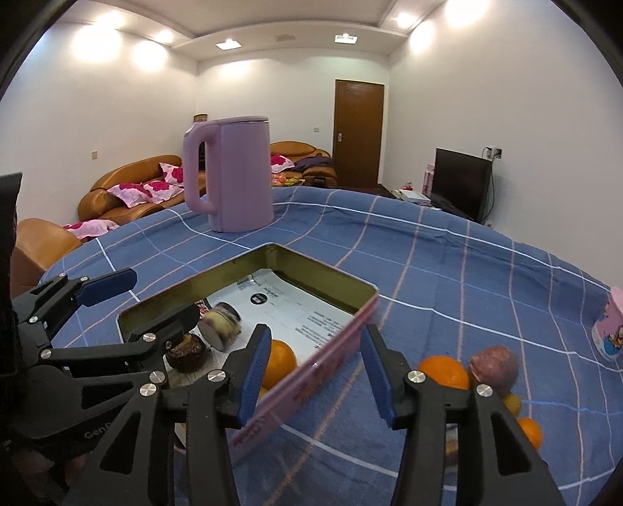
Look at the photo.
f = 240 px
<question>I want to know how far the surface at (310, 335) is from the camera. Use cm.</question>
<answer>21.6</answer>
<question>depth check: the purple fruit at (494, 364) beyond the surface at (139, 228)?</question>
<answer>no</answer>
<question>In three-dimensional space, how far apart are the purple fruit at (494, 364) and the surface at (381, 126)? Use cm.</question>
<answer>454.1</answer>
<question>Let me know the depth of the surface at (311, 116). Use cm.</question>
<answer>360.7</answer>
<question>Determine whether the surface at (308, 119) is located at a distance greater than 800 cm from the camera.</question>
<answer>no</answer>
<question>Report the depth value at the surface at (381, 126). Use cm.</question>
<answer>366.7</answer>
